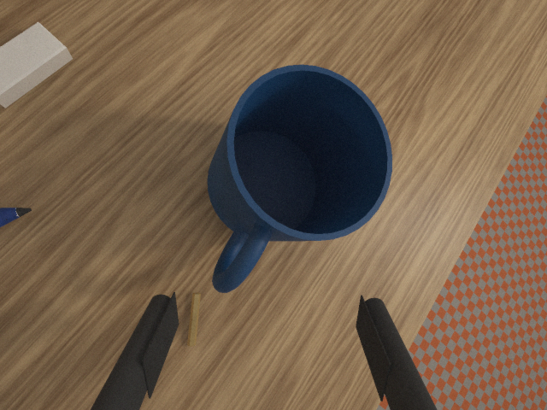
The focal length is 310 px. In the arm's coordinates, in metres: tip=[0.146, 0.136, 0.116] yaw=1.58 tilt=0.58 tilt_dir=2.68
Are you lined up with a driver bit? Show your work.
Driver bit: pixel (194, 319)
Going straight down, the gripper lands at: (242, 290)
Error right in the image ~ -0.031 m
Error up in the image ~ -0.016 m
Image right, in the arm's axes = (cos(yaw), sin(yaw)) = (cos(1.58), sin(1.58)) = (-0.009, 1.000)
Image up, in the arm's axes = (-sin(yaw), cos(yaw)) = (-1.000, -0.009)
Move = error right * image right + error up * image up = -0.031 * (-0.009, 1.000) + (-0.016) * (-1.000, -0.009) = (0.016, -0.031) m
Goal = tip + move = (0.146, 0.136) + (0.016, -0.031) = (0.162, 0.105) m
Distance to move = sqrt(0.016**2 + (-0.031)**2) = 0.035 m
Lined up (within 0.02 m)? 0.035 >= 0.02, so no
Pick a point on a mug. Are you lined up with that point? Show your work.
Mug: pixel (296, 166)
Going straight down, the gripper lands at: (242, 290)
Error right in the image ~ 0.039 m
Error up in the image ~ 0.092 m
Image right, in the arm's axes = (cos(yaw), sin(yaw)) = (cos(1.58), sin(1.58)) = (-0.009, 1.000)
Image up, in the arm's axes = (-sin(yaw), cos(yaw)) = (-1.000, -0.009)
Move = error right * image right + error up * image up = 0.039 * (-0.009, 1.000) + 0.092 * (-1.000, -0.009) = (-0.092, 0.038) m
Goal = tip + move = (0.146, 0.136) + (-0.092, 0.038) = (0.054, 0.174) m
Distance to move = sqrt((-0.092)**2 + 0.038**2) = 0.100 m
Lined up (within 0.02 m)? 0.100 >= 0.02, so no
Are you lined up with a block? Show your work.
Block: pixel (29, 61)
Going straight down, the gripper lands at: (242, 290)
Error right in the image ~ -0.131 m
Error up in the image ~ 0.135 m
Image right, in the arm's axes = (cos(yaw), sin(yaw)) = (cos(1.58), sin(1.58)) = (-0.009, 1.000)
Image up, in the arm's axes = (-sin(yaw), cos(yaw)) = (-1.000, -0.009)
Move = error right * image right + error up * image up = -0.131 * (-0.009, 1.000) + 0.135 * (-1.000, -0.009) = (-0.134, -0.132) m
Goal = tip + move = (0.146, 0.136) + (-0.134, -0.132) = (0.012, 0.004) m
Distance to move = sqrt((-0.134)**2 + (-0.132)**2) = 0.188 m
Lined up (within 0.02 m)? 0.188 >= 0.02, so no
